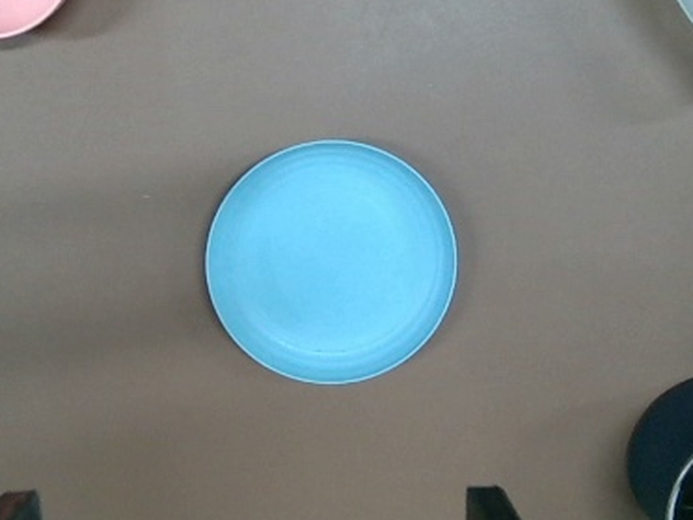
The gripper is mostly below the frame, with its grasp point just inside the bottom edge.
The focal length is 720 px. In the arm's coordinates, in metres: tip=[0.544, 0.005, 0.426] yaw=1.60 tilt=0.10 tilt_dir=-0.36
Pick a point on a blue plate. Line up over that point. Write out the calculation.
Blue plate: at (332, 261)
Going straight down, the gripper lands at: (305, 201)
Offset right in the picture ≈ 0.022 m
Offset up in the picture ≈ -0.050 m
Picture right, in the arm's axes = (cos(yaw), sin(yaw)) = (cos(1.60), sin(1.60)) = (-0.029, 1.000)
Picture up, in the arm's axes = (-sin(yaw), cos(yaw)) = (-1.000, -0.029)
Move = offset right · picture right + offset up · picture up = 0.022 · (-0.029, 1.000) + (-0.050) · (-1.000, -0.029) = (0.049, 0.023) m
Goal = tip + move = (0.544, 0.005) + (0.049, 0.023) = (0.593, 0.028) m
Length of the move = √(0.049² + 0.023²) = 0.054 m
Lined up already (within 0.02 m)? 0.054 ≥ 0.02, so no
